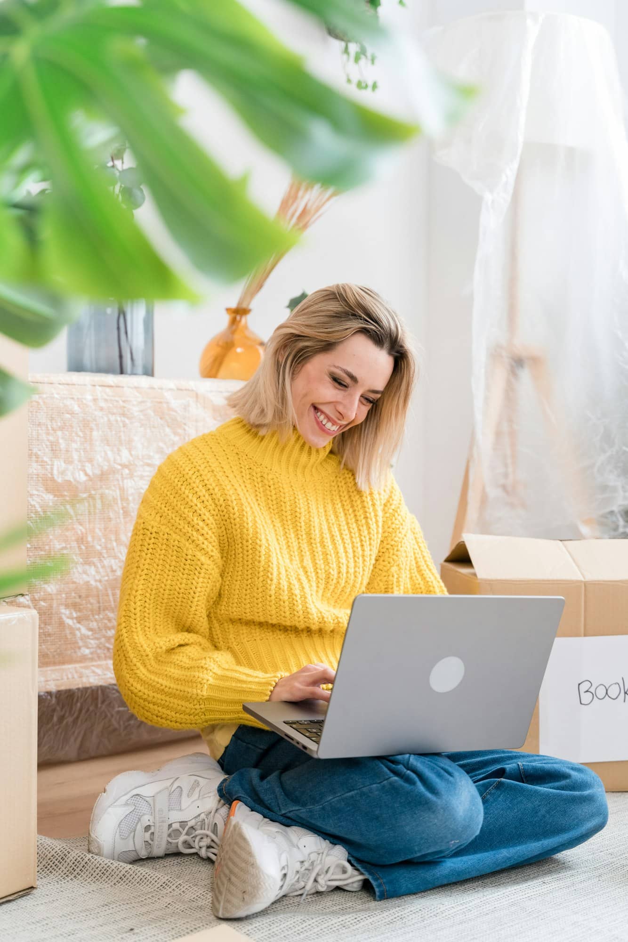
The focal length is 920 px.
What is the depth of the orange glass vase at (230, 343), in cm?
169.4
